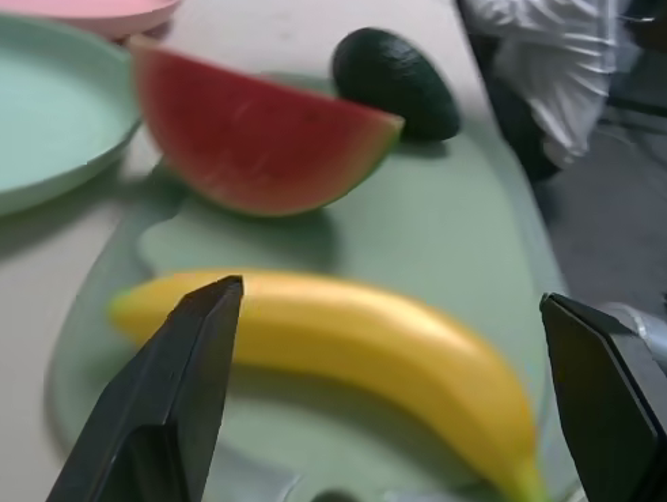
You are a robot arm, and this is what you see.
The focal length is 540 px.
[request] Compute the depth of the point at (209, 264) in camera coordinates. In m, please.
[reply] 0.242
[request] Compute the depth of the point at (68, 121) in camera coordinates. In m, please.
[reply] 0.307
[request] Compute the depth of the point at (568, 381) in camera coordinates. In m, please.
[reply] 0.109
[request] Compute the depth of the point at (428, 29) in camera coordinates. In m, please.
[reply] 0.569
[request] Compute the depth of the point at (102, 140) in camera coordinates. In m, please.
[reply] 0.296
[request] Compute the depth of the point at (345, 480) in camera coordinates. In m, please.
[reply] 0.175
